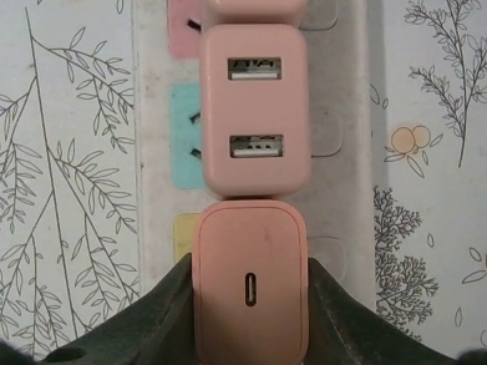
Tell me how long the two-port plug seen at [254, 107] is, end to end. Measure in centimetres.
4.0
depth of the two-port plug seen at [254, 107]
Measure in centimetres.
11.3
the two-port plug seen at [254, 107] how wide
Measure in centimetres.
2.5
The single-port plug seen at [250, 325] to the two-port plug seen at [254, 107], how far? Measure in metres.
0.051
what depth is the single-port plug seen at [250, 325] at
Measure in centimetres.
11.7
